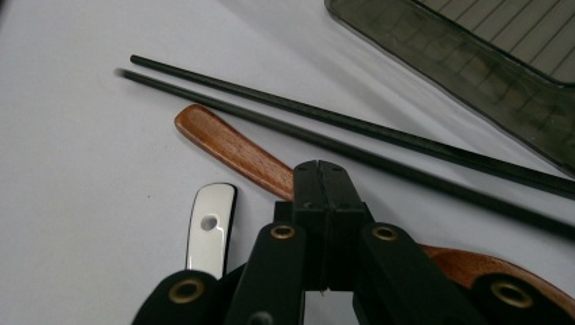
Depth to the wooden spoon at (231, 148), please. Report lengths in meters. Roughly is fine. Number only.
0.13
how far away is the spot at (114, 262) from the wooden spoon at (231, 148)
Report lengths in meters. Roughly is fine. Number only.
0.06
distance camera the spot at (147, 226)
Report lengths in meters. Roughly is fine. Number only.
0.12
Could you estimate how far the spot at (114, 157) is from the camera? Report lengths in meters. Roughly is fine. Number only.
0.14
Depth reading at the spot at (299, 134)? Report lengths in meters. Roughly is fine. Number only.
0.13
